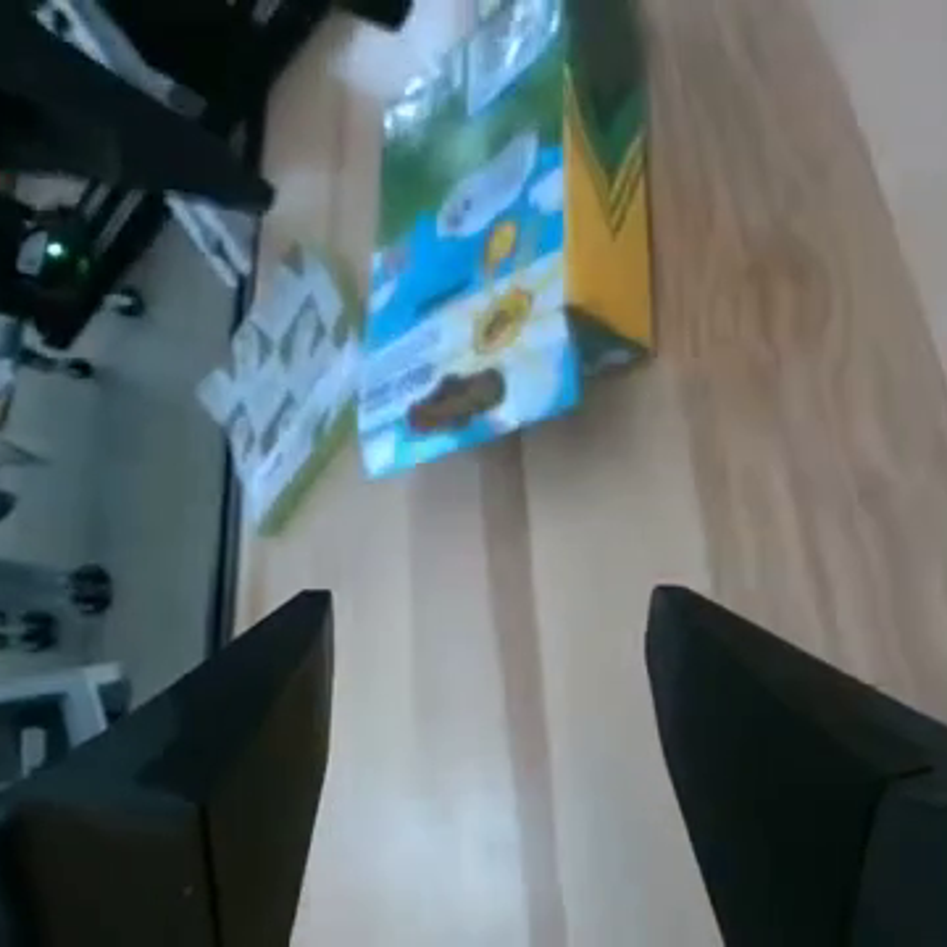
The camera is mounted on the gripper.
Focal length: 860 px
Measured at the fingertips, my distance to the packets seen at 485,251 is 10.5 centimeters.
